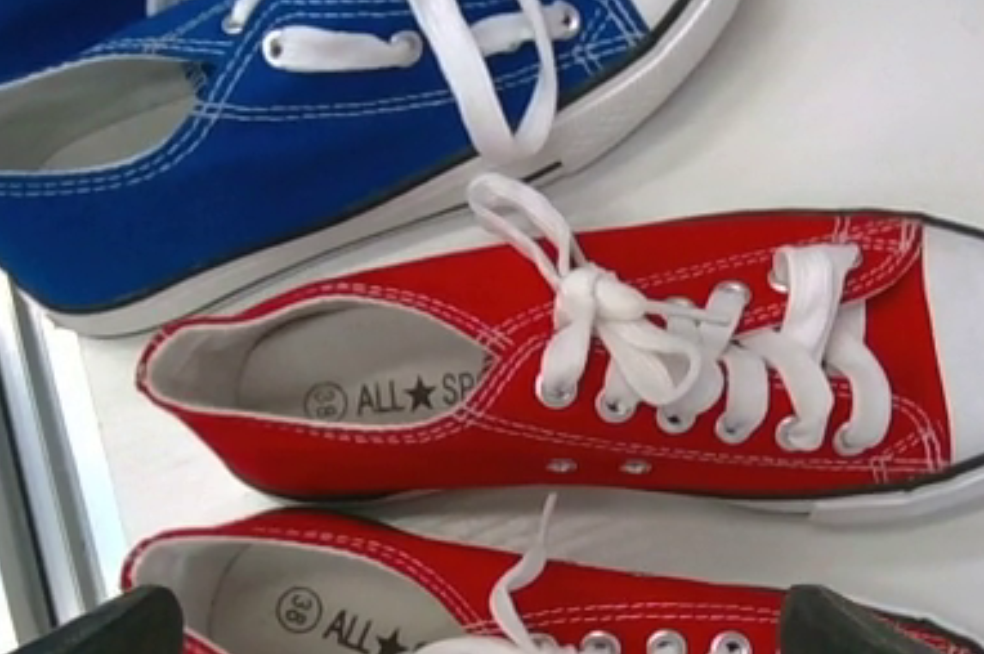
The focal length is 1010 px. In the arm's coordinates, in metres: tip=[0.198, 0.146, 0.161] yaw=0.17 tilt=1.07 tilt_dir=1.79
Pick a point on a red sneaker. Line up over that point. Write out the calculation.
Red sneaker: pixel (859, 364)
Going straight down, the gripper lands at: (508, 640)
Offset right in the image ~ 0.086 m
Offset up in the image ~ 0.068 m
Image right, in the arm's axes = (cos(yaw), sin(yaw)) = (cos(0.17), sin(0.17)) = (0.986, 0.169)
Image up, in the arm's axes = (-sin(yaw), cos(yaw)) = (-0.169, 0.986)
Move = offset right * image right + offset up * image up = 0.086 * (0.986, 0.169) + 0.068 * (-0.169, 0.986) = (0.073, 0.082) m
Goal = tip + move = (0.198, 0.146) + (0.073, 0.082) = (0.271, 0.228) m
Distance to move = sqrt(0.073**2 + 0.082**2) = 0.110 m
Lined up before the move (within 0.02 m)? 0.110 >= 0.02, so no
